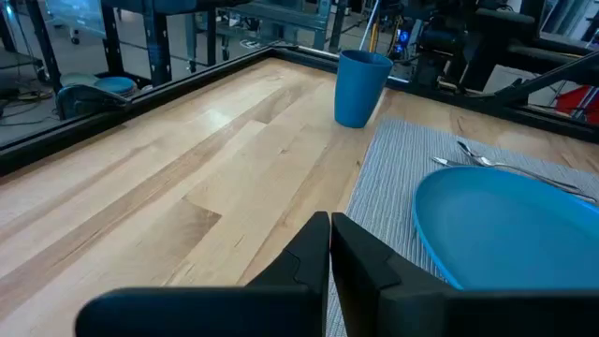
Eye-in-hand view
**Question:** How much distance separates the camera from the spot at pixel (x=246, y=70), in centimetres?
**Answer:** Approximately 70.6 centimetres.

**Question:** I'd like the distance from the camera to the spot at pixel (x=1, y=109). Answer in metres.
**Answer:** Maybe 2.417 metres.

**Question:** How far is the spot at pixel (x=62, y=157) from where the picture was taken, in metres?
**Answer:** I'd say 0.330 metres.

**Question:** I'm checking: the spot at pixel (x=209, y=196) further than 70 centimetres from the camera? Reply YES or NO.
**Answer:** NO

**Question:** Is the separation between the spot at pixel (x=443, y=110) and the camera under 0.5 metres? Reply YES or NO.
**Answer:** NO

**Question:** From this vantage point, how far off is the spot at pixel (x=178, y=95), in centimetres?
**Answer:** Roughly 51.7 centimetres from the viewpoint.

